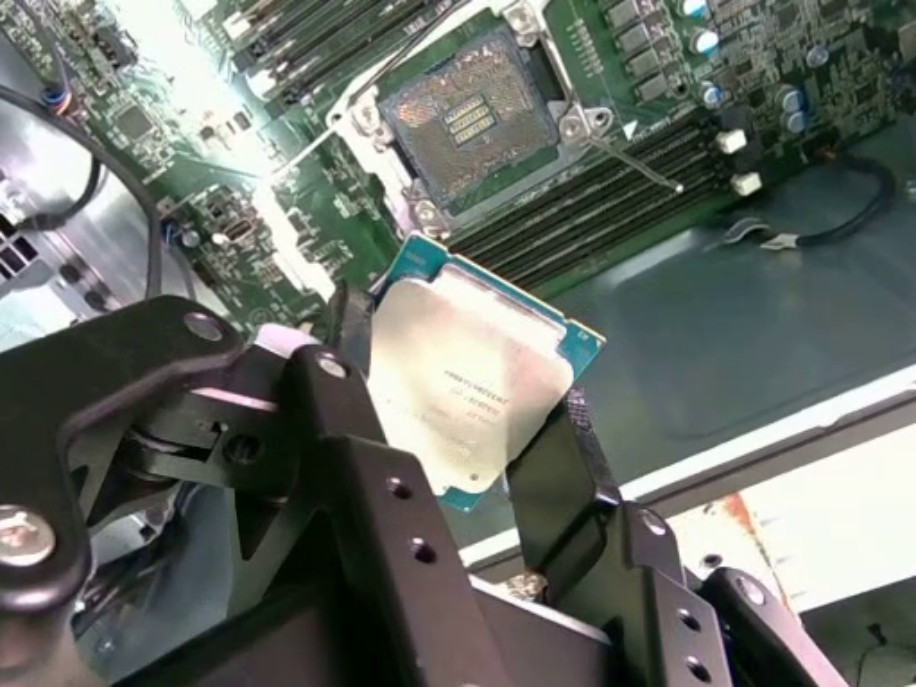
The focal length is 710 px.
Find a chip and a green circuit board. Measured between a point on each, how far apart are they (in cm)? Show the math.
Chip: pixel (474, 117), depth ~ 29.1 cm
Green circuit board: pixel (214, 92), depth ~ 29.1 cm
Offset in the image plane ~ 10.8 cm
Depth offset = 29.1 - 29.1 = 0.0 cm
Straight-line distance = sqrt(offset in the image plane**2 + depth offset**2) = sqrt(10.8**2 + 0.0**2) = 10.8 cm
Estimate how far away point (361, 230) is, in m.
0.323
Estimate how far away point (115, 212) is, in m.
0.336
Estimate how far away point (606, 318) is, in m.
0.307
